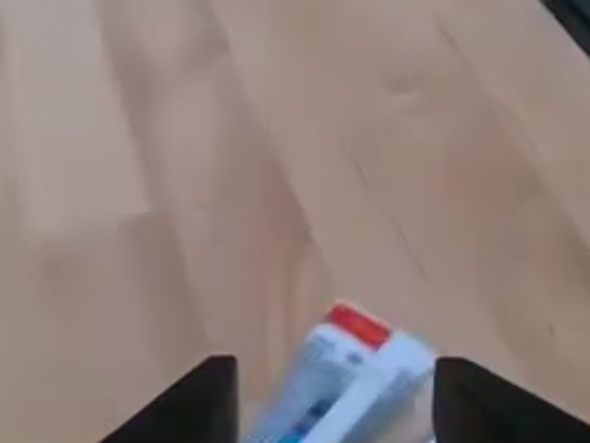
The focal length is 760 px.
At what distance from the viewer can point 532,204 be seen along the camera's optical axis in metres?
0.278

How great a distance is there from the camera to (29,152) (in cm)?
27.9

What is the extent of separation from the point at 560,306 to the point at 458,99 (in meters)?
0.102

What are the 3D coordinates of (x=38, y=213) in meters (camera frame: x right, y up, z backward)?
(-0.090, 0.003, -0.262)

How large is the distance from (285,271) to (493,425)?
17.2 centimetres

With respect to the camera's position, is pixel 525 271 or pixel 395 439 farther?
pixel 525 271

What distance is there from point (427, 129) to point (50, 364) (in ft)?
0.549

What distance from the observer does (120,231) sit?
0.259m

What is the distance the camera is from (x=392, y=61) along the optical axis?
1.069ft

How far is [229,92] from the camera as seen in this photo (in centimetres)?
30.8

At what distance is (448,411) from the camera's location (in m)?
0.097

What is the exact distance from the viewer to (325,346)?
224mm

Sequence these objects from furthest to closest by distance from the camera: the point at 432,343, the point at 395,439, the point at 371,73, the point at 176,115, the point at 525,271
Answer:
the point at 371,73 → the point at 176,115 → the point at 525,271 → the point at 432,343 → the point at 395,439

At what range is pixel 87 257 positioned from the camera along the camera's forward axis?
0.251 m

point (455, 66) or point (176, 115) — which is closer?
point (176, 115)

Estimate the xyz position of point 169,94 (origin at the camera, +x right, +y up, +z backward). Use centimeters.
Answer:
(-5.1, 5.1, -30.4)

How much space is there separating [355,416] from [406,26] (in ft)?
0.646

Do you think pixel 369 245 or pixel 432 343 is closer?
pixel 432 343

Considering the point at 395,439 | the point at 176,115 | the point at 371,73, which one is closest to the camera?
the point at 395,439

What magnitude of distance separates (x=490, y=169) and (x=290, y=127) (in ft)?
0.256

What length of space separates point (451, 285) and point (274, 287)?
59 mm

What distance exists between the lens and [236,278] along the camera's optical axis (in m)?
0.249

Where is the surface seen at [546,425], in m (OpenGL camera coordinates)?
(0.027, -0.022, -0.081)
